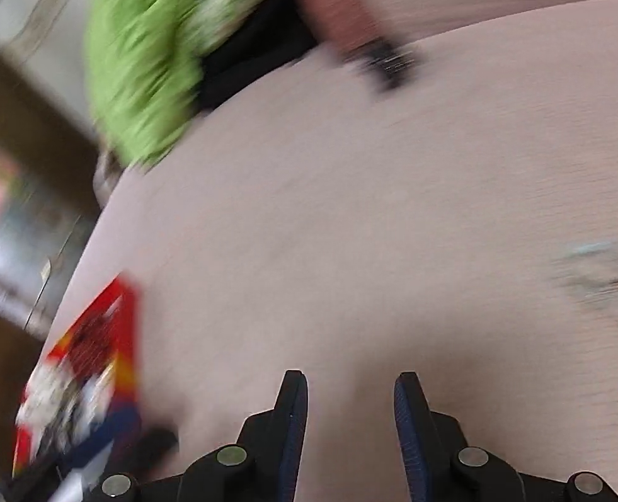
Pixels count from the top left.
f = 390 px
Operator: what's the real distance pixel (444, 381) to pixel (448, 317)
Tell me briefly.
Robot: My estimate is 3.5 cm.
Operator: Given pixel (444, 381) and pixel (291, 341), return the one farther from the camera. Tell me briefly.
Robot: My answer is pixel (291, 341).
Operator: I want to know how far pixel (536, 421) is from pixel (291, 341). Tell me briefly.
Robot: That's roughly 15.6 cm.
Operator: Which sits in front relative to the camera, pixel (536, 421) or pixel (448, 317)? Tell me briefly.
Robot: I'd say pixel (536, 421).
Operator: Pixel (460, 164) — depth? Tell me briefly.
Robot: About 24.9 cm from the camera.
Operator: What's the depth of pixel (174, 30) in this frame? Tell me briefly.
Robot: About 56.3 cm from the camera.
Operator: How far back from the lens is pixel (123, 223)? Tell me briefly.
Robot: Depth: 59.7 cm.
